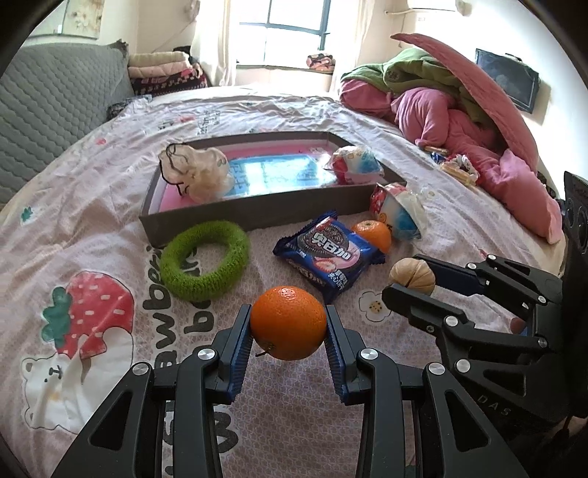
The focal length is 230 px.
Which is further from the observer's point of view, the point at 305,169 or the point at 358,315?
the point at 305,169

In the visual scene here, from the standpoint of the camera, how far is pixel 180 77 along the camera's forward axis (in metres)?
1.23

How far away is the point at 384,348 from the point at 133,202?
31.7 cm

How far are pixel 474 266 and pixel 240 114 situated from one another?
2.143 ft

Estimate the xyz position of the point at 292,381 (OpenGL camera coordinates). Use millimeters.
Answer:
(1, -77, -121)

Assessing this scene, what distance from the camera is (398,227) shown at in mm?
192

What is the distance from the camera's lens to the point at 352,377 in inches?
2.77

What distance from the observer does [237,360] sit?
0.08 m

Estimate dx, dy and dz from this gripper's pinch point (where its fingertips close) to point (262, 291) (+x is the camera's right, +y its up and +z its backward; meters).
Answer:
(-0.021, 0.006, -0.035)

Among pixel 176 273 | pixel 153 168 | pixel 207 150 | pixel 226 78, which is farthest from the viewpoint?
pixel 226 78

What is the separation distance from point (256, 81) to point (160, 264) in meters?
2.95

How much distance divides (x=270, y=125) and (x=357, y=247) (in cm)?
46.6

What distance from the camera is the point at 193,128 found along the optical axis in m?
0.45

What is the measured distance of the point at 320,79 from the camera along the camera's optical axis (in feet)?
7.75

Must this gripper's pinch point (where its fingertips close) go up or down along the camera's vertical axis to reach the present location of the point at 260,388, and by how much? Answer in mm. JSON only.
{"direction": "down", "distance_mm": 46}

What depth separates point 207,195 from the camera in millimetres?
228

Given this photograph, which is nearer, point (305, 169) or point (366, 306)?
point (366, 306)

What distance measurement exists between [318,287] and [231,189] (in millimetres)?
157

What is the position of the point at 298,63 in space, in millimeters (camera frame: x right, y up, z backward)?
(111, 2459, -2202)

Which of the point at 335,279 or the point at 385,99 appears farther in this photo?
the point at 385,99

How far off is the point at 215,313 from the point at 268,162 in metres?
0.25

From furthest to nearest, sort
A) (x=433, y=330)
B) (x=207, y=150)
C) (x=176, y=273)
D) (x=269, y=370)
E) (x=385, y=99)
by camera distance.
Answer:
1. (x=385, y=99)
2. (x=207, y=150)
3. (x=176, y=273)
4. (x=269, y=370)
5. (x=433, y=330)

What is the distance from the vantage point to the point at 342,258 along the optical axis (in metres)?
0.17

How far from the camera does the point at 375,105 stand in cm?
78.6

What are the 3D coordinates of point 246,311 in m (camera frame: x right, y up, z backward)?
(-0.022, -0.030, -0.109)

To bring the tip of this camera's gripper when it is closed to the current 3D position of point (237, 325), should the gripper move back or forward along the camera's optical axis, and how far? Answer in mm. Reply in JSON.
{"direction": "back", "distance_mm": 33}

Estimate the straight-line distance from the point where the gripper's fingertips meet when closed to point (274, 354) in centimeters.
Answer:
3.4
